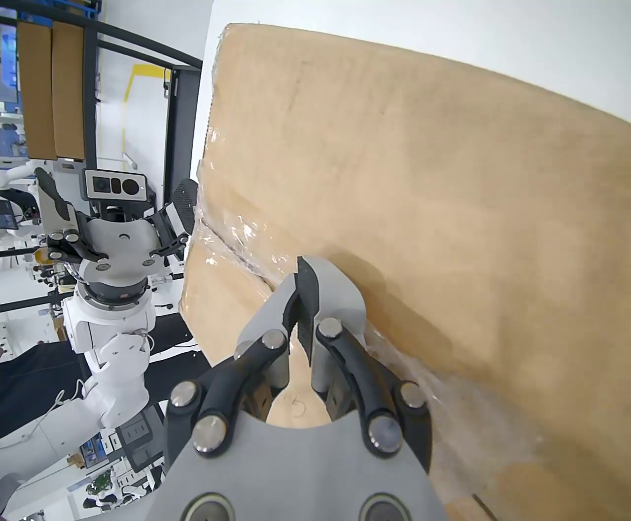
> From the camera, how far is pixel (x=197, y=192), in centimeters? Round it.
23
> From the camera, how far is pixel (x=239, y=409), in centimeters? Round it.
7
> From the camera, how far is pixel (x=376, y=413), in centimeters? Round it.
6
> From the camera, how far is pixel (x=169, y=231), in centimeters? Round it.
25
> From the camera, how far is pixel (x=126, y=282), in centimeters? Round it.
26
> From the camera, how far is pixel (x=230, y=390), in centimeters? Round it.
7
